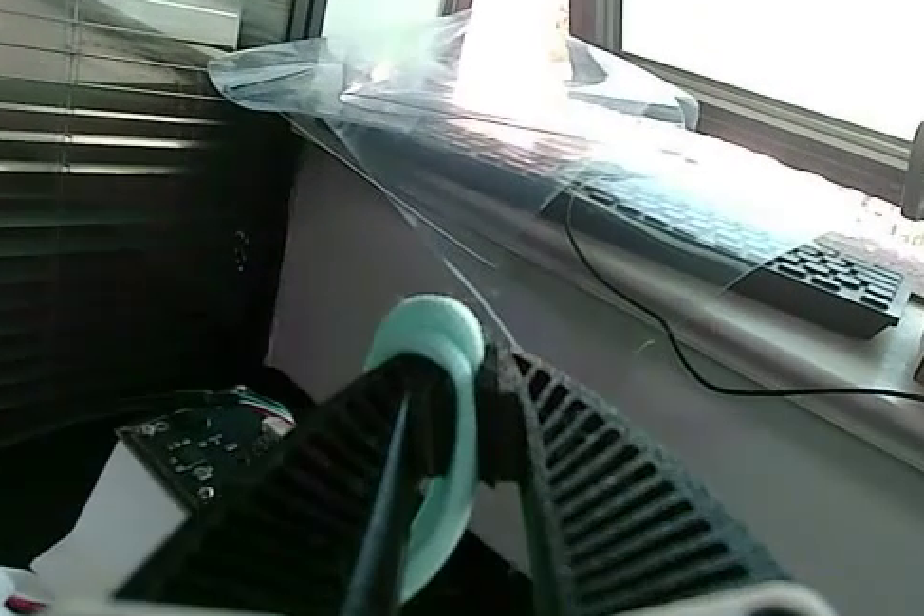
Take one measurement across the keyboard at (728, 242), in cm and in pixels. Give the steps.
Physical size ≈ 33.9 cm
Edges: (417, 132), (903, 304)
Size in pixels = √((903 - 417)² + (304 - 132)²) = 516 px
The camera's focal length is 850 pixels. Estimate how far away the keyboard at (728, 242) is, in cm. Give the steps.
Depth = focal length × physical size / size in pixels = 850 × 33.9 / 516 = 55.8 cm
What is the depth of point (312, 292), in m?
0.790
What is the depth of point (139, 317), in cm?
75.4
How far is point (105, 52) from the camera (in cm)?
65.1
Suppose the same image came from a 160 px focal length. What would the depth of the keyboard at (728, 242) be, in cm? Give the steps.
Depth = focal length × physical size / size in pixels = 160 × 33.9 / 516 = 10.5 cm
